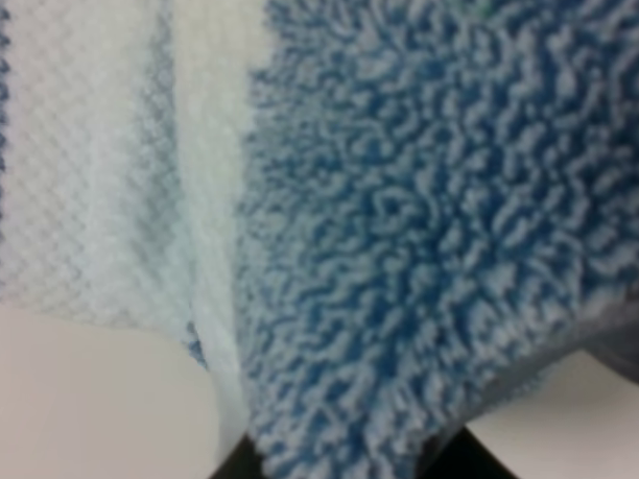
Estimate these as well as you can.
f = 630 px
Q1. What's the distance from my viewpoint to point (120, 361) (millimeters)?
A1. 274 mm

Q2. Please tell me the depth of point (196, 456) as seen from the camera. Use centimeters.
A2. 29.2 cm

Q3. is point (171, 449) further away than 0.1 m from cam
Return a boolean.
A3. true

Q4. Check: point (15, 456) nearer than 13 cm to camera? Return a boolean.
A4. false

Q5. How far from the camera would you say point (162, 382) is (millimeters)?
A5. 277 mm

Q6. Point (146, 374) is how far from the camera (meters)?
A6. 0.276 m

